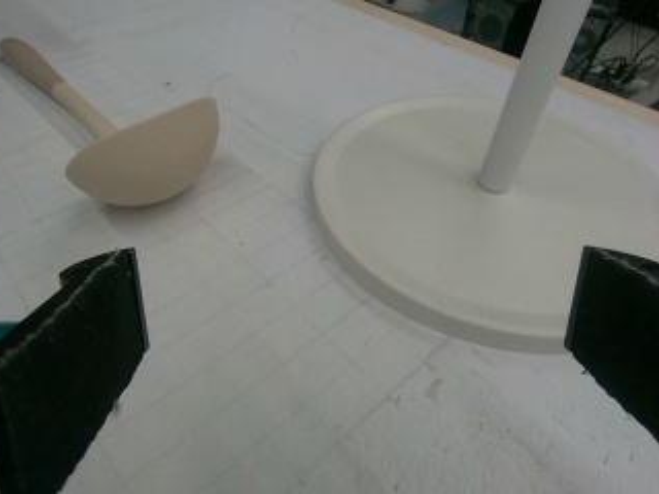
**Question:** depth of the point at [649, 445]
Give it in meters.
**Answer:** 0.174 meters

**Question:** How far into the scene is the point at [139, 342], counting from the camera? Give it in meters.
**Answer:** 0.089 meters

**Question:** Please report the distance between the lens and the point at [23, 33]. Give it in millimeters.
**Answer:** 414 millimeters

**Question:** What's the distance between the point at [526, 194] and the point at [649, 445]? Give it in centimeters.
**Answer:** 13.7 centimeters

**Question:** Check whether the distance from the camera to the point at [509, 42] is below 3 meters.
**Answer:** yes

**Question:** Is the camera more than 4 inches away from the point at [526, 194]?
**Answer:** yes

